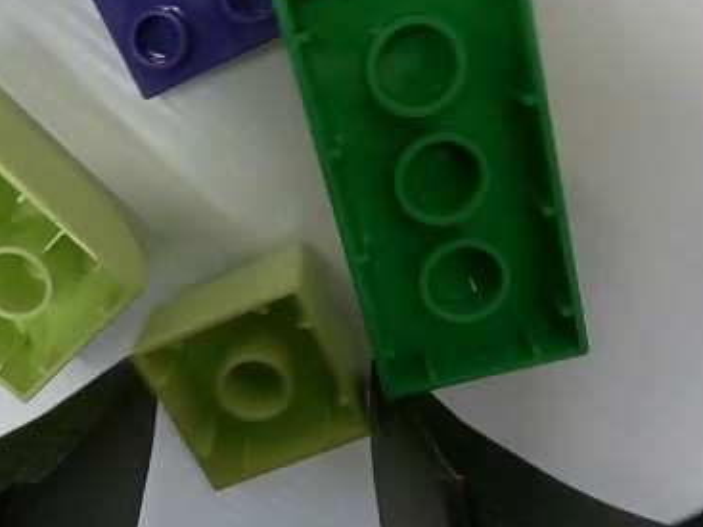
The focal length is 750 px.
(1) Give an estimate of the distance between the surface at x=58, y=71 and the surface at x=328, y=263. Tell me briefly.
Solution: Roughly 59 millimetres in a straight line.
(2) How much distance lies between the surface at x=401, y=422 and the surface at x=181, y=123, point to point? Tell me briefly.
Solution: approx 65 millimetres
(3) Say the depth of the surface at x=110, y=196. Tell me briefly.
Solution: Close to 136 millimetres.
